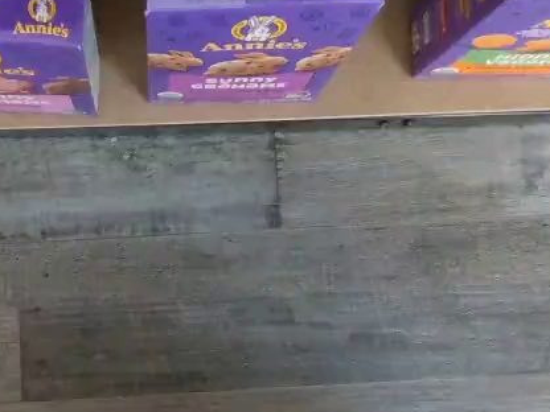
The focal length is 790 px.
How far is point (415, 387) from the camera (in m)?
0.710
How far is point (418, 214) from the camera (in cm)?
72.4
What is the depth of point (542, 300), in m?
0.719
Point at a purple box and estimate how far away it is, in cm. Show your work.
Position in the image: (257, 16)
Edges: (146, 21), (375, 15)
Size in the image = √((375 − 146)² + (21 − 15)²) = 229 px
Actual size ≈ 13.7 cm
Distance = focal length × actual size ÷ size in the image = 790 × 13.7 ÷ 229 = 47.3 cm
